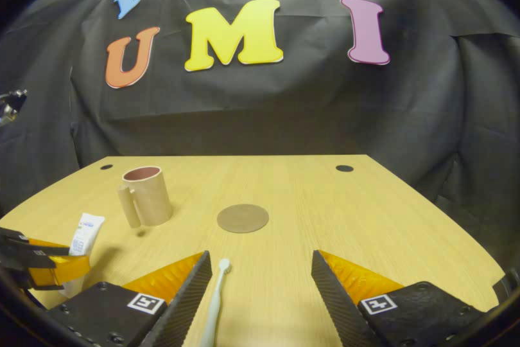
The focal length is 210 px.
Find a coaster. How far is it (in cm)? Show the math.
Position in the image: (241, 218)
Edges: (217, 218), (268, 218)
Apparent size = 268 − 217 = 51 px
Physical size ≈ 9.0 cm
Depth = focal length × physical size ÷ apparent size = 210 × 9.0 ÷ 51 = 37.1 cm
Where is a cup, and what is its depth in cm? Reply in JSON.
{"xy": [142, 189], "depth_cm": 28.8}
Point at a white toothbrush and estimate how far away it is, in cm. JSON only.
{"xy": [213, 304], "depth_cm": 16.1}
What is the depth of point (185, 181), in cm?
51.8
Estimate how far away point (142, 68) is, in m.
0.650
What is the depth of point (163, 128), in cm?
70.1
